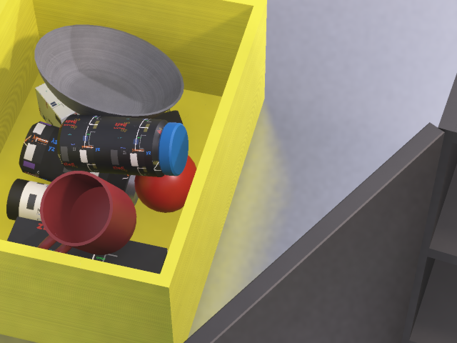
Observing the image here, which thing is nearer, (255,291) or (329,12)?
(255,291)

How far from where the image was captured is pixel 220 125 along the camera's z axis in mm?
1289

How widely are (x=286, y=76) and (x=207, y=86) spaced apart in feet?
0.349

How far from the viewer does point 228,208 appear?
4.676ft

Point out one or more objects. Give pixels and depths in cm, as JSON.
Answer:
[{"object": "bowl", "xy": [108, 72], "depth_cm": 145.7}]

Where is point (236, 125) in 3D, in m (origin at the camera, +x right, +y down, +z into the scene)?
(0.009, -0.051, 1.368)

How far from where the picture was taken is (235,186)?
1.452 metres

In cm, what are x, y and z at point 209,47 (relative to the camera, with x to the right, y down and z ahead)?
(-2.3, -14.8, 147.2)

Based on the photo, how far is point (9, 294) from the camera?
4.125 ft

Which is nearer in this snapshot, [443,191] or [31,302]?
[443,191]

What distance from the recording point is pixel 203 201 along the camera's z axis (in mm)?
1255

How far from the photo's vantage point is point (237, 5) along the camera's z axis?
4.609 feet

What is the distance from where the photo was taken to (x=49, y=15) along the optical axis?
150.0 cm

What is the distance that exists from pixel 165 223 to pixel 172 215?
0.045ft

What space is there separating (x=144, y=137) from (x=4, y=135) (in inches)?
10.68

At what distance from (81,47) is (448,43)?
0.481 metres

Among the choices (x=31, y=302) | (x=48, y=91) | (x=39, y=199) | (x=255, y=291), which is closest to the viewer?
(x=255, y=291)

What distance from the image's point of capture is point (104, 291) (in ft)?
3.948
